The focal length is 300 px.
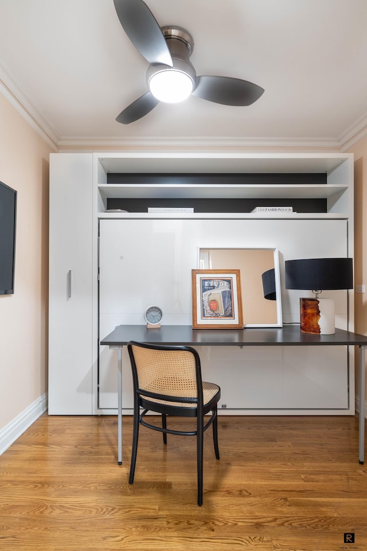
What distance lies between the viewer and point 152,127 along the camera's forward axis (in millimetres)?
2805

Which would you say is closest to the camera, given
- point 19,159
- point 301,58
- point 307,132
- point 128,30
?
point 128,30

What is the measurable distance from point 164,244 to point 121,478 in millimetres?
1752

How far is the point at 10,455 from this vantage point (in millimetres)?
2080

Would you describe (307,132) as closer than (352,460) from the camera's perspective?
No

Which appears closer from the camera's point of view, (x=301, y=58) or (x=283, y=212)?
(x=301, y=58)

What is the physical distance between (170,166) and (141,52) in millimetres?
1298

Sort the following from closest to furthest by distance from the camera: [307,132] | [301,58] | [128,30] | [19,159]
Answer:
[128,30] < [301,58] < [19,159] < [307,132]

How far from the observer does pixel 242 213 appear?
286 centimetres

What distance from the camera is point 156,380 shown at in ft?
5.78

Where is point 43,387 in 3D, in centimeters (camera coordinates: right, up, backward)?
(-127, -102, -275)

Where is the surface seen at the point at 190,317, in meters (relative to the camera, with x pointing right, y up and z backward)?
(0.06, -0.37, -2.69)

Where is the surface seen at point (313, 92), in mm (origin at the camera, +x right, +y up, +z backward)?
(1005, 1412, -2332)

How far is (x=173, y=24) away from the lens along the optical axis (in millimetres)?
1699

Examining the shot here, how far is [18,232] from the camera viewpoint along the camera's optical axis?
92.5 inches

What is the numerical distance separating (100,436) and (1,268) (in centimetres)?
145

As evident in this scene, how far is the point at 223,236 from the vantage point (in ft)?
8.93

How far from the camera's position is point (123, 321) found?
268 centimetres

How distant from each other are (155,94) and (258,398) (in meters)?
2.50

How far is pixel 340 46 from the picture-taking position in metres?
1.87

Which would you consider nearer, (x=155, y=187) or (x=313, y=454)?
(x=313, y=454)

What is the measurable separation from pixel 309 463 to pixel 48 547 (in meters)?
1.59

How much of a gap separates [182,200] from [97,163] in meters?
0.88
